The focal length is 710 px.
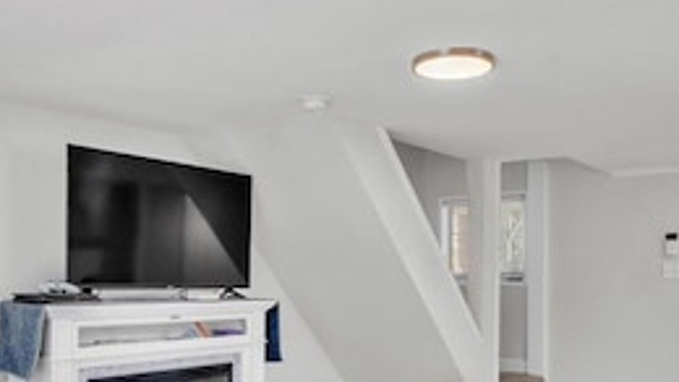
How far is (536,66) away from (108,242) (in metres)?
2.19

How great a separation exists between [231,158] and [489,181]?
180 centimetres

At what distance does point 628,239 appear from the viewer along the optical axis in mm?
5425

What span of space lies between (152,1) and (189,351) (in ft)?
6.45

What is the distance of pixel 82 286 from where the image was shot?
3.46 meters

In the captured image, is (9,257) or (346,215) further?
(346,215)

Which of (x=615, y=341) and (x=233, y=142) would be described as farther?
(x=615, y=341)

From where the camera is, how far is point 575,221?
18.6ft

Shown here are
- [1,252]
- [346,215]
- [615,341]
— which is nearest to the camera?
[1,252]

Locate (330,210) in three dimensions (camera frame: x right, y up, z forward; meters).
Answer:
(-0.05, -0.13, 4.33)

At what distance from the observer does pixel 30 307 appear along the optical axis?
3.09 meters

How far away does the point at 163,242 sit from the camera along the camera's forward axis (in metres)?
3.80

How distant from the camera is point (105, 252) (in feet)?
11.6

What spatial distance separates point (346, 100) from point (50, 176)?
1.59 metres

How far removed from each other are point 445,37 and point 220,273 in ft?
7.03

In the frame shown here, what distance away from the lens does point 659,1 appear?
2.16m

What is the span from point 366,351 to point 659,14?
346cm

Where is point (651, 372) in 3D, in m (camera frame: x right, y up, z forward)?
(2.38, -1.39, 5.20)

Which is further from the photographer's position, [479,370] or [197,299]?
[479,370]

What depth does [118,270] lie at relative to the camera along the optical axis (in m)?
3.60

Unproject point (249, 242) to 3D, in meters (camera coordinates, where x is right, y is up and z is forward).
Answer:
(-0.54, -0.32, 4.30)

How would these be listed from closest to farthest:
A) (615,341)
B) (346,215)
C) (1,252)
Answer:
(1,252) < (346,215) < (615,341)

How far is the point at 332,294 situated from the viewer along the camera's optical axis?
488 cm
